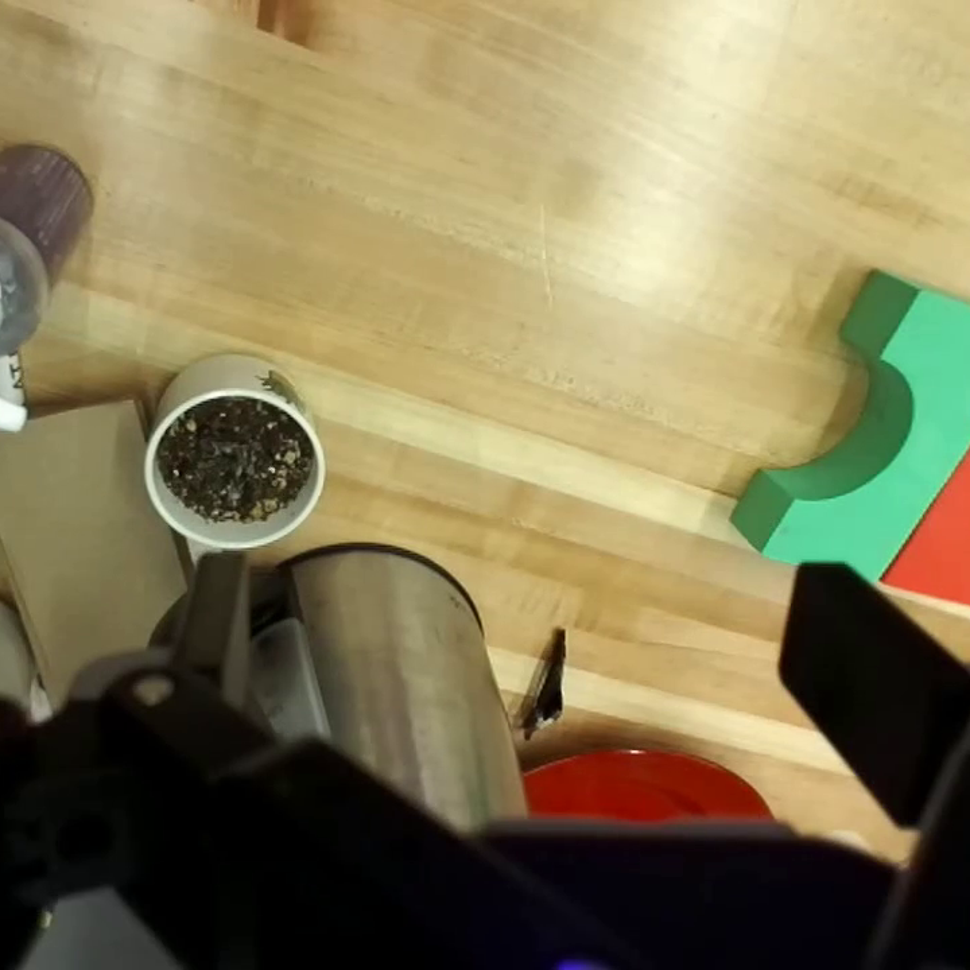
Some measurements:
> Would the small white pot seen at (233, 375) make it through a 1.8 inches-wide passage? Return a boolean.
false
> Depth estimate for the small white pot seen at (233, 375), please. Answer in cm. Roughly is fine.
~44 centimetres
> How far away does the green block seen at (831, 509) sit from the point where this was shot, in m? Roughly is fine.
~0.51 metres
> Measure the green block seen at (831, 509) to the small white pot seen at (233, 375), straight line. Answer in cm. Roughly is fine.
~31 centimetres
